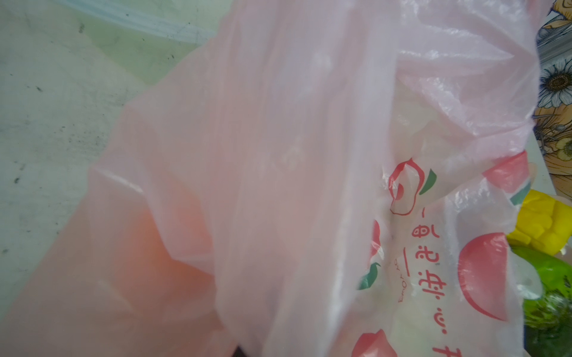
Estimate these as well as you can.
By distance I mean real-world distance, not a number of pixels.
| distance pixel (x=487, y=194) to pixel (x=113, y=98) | 27.0 centimeters. |
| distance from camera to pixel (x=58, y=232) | 11.3 centimeters. |
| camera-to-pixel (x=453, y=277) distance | 12.8 centimeters. |
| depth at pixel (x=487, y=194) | 14.1 centimeters. |
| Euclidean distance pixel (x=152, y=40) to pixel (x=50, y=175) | 11.6 centimeters. |
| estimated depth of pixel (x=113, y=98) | 14.0 centimeters. |
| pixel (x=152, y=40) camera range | 16.2 centimeters. |
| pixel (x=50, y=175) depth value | 11.7 centimeters. |
